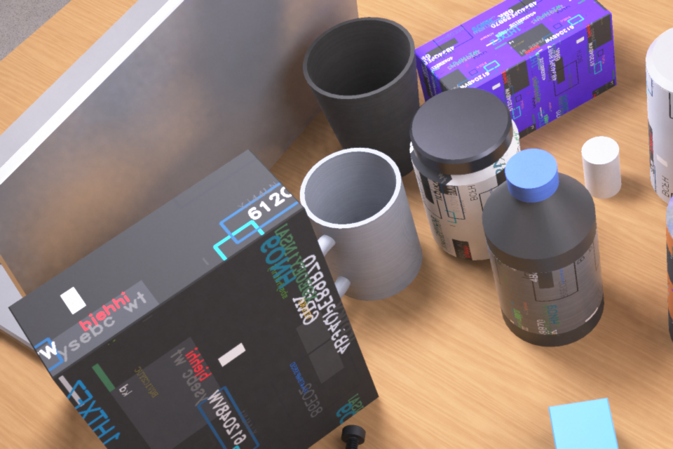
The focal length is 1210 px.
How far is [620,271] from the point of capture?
2.667 feet

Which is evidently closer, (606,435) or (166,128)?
(606,435)

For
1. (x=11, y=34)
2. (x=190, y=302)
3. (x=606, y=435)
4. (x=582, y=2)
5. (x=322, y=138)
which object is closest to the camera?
(x=190, y=302)

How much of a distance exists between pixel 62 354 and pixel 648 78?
398 millimetres

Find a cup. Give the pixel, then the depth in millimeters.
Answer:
(363, 70), 900 millimeters

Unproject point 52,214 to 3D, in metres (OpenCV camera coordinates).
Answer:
(-0.172, -0.006, 0.734)

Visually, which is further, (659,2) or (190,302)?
(659,2)

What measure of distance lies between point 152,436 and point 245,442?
74 millimetres

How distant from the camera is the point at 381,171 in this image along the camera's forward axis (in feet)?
2.72

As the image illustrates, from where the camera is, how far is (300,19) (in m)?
0.87

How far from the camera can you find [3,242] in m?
0.71

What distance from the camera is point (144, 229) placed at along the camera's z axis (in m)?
0.66

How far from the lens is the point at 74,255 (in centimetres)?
77.4

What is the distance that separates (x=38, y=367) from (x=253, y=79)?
259 mm

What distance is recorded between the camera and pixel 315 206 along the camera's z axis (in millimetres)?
831

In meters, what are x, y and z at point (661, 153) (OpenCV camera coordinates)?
(0.214, -0.046, 0.799)

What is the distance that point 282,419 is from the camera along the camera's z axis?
746mm

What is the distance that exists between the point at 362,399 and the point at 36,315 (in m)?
0.24

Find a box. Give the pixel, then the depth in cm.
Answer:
(526, 57), 85.0 cm
